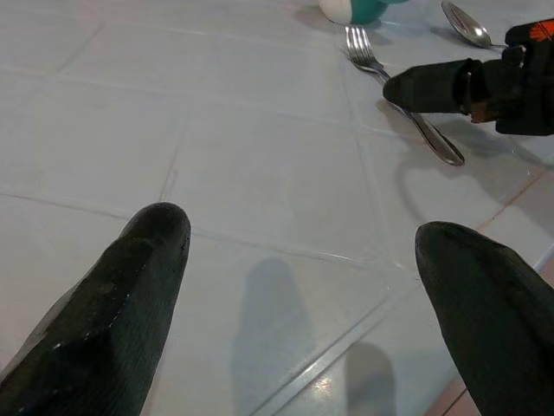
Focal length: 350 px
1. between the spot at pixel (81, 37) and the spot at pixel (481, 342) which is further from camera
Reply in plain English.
The spot at pixel (81, 37) is deeper.
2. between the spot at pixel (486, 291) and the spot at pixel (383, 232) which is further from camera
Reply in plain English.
The spot at pixel (383, 232) is deeper.
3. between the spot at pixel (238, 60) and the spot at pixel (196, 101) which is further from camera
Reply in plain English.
The spot at pixel (238, 60) is deeper.
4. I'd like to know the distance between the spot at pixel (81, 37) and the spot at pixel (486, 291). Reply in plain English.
Estimated: 354mm.
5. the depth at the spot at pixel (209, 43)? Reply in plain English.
I'd estimate 307mm.
